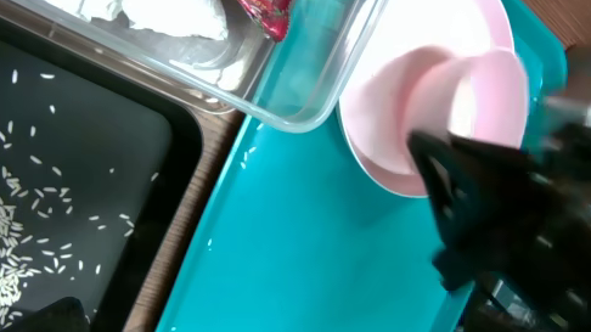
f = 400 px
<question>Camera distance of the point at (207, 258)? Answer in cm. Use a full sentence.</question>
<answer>The camera sees the point at (207, 258) at a depth of 28.4 centimetres.</answer>
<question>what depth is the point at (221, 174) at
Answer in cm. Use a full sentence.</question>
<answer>The point at (221, 174) sits 26.8 centimetres from the camera.</answer>
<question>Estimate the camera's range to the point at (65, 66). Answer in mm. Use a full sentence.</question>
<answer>From the viewpoint of this photo, the point at (65, 66) is 220 millimetres away.</answer>
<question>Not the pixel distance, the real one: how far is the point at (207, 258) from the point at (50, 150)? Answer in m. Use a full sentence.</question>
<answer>From the point at (207, 258) to the point at (50, 150) it is 0.125 metres.</answer>
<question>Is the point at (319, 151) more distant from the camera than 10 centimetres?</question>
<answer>yes</answer>
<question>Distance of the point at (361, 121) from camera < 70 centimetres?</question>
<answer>yes</answer>
